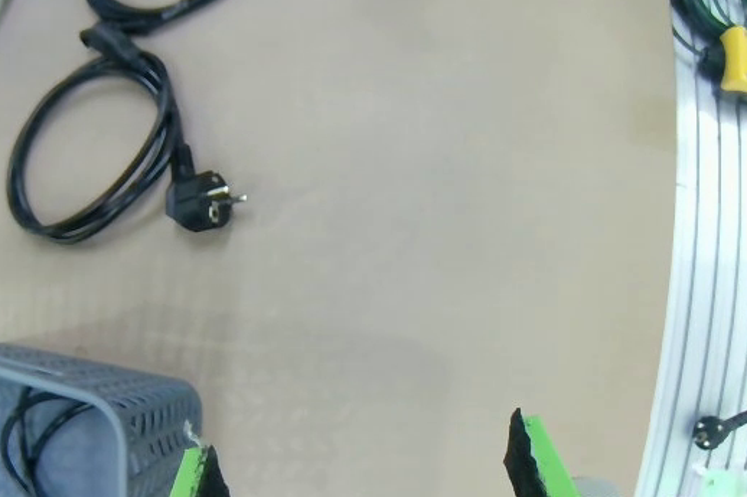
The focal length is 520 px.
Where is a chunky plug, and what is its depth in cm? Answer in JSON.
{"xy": [196, 203], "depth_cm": 30.8}
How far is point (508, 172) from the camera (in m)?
0.330
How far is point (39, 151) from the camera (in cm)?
34.3
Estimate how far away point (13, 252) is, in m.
0.344
